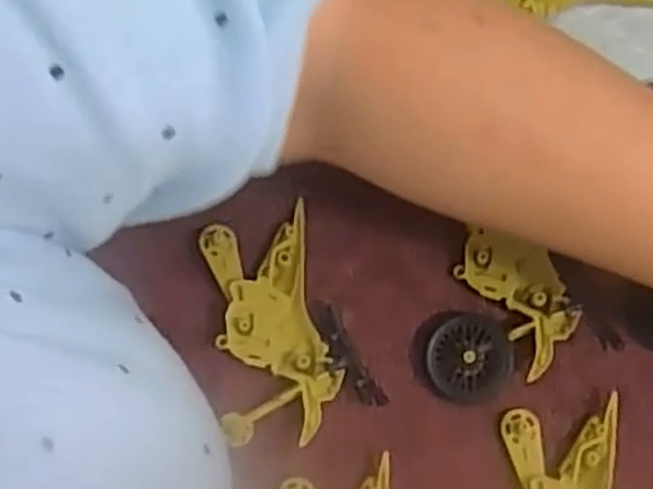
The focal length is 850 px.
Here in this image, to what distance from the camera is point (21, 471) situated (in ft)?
0.797

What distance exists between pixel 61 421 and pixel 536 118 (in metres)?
0.176

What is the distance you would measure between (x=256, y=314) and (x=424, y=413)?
8.6 centimetres

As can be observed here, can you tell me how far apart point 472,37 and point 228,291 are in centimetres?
16.7

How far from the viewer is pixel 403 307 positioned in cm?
38.7

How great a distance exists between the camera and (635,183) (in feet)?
0.904

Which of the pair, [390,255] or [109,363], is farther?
[390,255]

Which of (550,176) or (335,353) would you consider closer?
(550,176)

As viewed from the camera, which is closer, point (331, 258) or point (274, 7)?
point (274, 7)

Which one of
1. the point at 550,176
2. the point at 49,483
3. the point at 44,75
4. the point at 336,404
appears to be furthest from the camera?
the point at 336,404

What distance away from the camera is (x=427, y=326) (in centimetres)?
38.3

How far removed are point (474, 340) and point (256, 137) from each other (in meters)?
0.158

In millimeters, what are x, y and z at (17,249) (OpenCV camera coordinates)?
(-98, 2, 270)

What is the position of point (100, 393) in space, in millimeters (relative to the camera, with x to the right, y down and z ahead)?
(-74, 49, 276)

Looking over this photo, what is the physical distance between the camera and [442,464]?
368 mm

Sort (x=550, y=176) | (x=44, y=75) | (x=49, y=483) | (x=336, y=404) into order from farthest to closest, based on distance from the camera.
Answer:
(x=336, y=404), (x=550, y=176), (x=49, y=483), (x=44, y=75)

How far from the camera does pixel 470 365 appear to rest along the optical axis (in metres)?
0.374

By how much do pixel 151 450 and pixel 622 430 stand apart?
0.676ft

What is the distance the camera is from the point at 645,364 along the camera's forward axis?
14.78 inches

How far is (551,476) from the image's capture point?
362 millimetres

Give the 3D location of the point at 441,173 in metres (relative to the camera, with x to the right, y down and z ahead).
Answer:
(0.040, -0.025, 0.297)

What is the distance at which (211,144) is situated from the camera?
0.882ft

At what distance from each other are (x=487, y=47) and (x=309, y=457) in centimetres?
19.2
